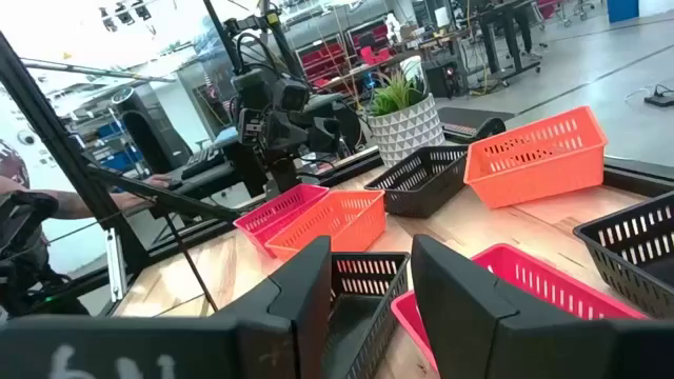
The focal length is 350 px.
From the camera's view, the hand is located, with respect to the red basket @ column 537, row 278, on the left.
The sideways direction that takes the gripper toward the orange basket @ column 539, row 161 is right.
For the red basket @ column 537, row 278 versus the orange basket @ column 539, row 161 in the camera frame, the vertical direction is down.
